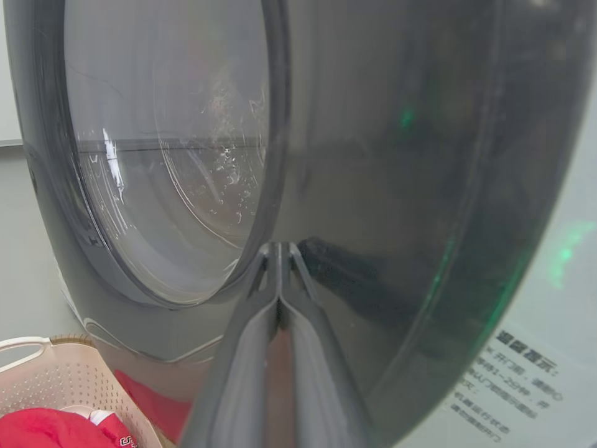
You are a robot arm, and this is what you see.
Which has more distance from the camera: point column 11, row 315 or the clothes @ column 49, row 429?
Point column 11, row 315 is more distant.

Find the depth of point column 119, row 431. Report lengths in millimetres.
Point column 119, row 431 sits about 339 mm away.

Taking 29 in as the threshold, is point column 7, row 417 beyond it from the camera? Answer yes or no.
No

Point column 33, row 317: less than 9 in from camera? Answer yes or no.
No

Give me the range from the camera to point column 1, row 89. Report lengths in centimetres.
Roughly 76.9 cm from the viewpoint.

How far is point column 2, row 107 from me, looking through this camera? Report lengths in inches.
About 31.3 in from the camera.

